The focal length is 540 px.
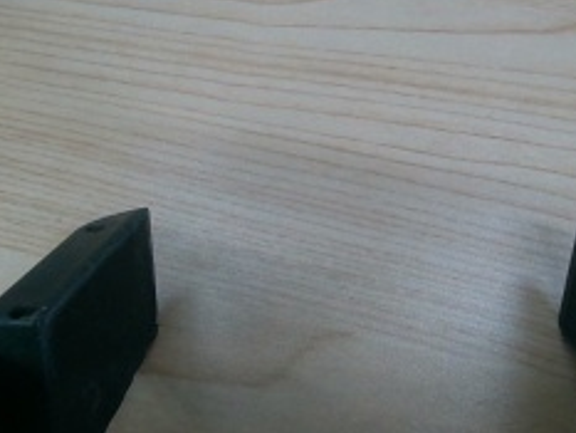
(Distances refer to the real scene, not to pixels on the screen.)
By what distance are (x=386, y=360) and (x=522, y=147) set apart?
0.191 feet

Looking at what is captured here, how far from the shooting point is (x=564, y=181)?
11.5 cm

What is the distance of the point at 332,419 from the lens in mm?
94

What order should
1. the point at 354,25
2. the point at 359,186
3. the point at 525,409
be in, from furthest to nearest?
the point at 354,25 → the point at 359,186 → the point at 525,409

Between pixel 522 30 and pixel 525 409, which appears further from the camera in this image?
pixel 522 30

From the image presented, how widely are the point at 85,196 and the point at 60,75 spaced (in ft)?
0.122

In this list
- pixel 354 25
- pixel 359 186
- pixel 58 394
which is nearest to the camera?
pixel 58 394

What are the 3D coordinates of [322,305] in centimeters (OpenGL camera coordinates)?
(0.7, -1.7, -10.4)

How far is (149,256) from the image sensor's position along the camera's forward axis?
8.9 cm

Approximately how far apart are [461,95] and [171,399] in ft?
0.304

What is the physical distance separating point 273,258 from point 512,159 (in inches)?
2.27

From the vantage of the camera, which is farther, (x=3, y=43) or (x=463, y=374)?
(x=3, y=43)

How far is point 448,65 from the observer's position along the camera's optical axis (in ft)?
0.432

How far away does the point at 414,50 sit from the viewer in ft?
0.440

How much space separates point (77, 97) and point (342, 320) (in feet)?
0.272

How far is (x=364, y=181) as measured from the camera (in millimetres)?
117

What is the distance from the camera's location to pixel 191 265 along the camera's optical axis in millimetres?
109

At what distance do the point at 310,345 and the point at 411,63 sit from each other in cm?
7.5

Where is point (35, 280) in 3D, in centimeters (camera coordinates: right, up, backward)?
(-3.2, -0.8, -6.8)

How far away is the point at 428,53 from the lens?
0.439ft

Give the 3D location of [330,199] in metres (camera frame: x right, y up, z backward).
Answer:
(0.009, 0.004, -0.115)

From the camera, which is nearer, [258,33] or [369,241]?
[369,241]

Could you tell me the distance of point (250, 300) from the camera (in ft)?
0.345
